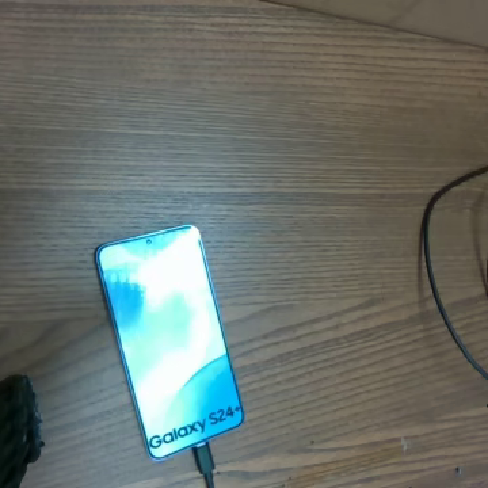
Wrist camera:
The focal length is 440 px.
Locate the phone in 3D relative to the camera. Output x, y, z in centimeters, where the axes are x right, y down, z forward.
(-6.6, 2.9, 31.5)

